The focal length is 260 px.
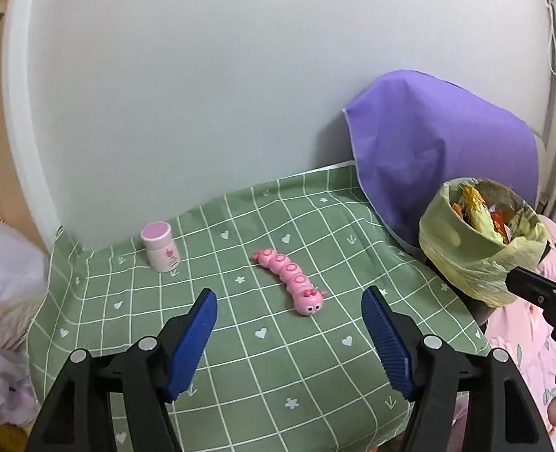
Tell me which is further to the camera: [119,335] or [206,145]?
[206,145]

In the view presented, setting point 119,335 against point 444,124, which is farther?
point 444,124

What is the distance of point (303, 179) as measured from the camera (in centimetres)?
45.9

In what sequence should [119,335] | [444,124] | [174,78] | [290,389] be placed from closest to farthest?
[290,389], [119,335], [174,78], [444,124]

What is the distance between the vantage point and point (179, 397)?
0.718 ft

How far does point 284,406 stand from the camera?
21.8cm

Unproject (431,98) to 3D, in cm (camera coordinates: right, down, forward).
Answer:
(31.0, -26.4, 40.8)

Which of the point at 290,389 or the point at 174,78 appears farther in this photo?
the point at 174,78

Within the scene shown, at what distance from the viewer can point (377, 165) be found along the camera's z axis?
0.45m

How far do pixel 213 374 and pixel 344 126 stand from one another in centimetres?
47.5

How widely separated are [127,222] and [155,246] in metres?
0.11

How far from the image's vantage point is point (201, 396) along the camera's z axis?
224 millimetres

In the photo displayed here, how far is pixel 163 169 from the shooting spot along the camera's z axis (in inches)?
15.43

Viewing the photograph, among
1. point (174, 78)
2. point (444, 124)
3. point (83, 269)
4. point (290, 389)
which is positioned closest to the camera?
point (290, 389)

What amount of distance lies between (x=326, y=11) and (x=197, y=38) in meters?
0.23

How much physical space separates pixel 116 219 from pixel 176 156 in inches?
6.29

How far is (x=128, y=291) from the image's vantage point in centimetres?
34.3

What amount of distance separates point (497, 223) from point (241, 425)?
453 millimetres

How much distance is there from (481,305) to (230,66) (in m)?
0.56

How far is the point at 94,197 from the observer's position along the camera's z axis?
1.184 feet

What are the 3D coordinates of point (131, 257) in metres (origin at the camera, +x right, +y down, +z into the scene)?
(-0.262, 0.055, 0.403)

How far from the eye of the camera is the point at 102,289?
1.116 feet

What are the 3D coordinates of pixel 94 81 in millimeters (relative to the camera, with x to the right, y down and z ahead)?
(-280, -219, 267)
